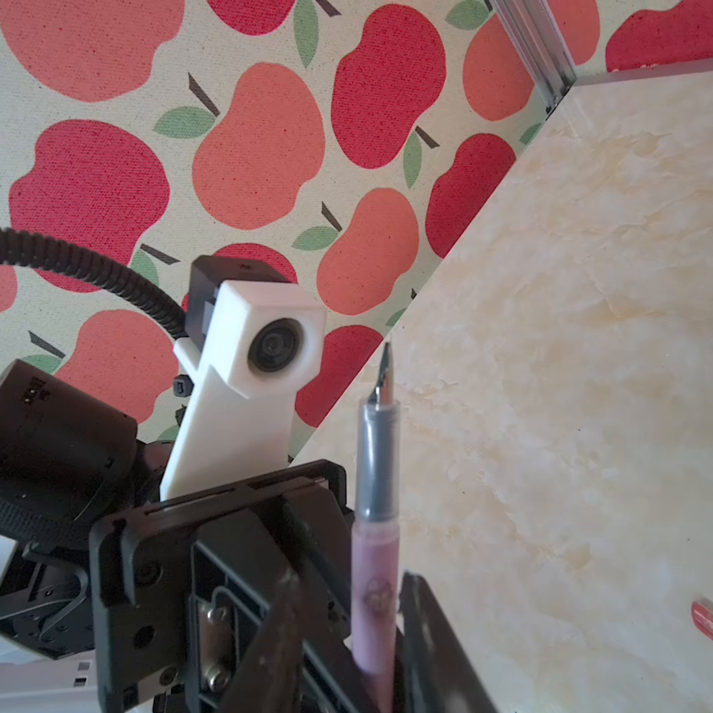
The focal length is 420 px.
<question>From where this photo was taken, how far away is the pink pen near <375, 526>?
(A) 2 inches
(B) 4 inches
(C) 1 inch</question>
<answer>B</answer>
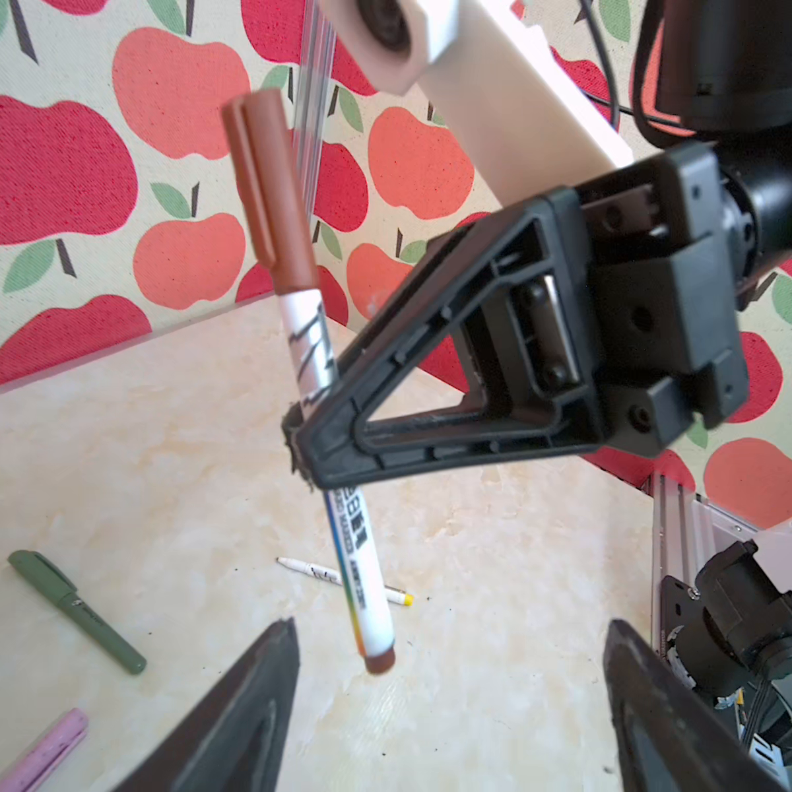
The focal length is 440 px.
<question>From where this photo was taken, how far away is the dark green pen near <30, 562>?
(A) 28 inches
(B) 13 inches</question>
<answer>B</answer>
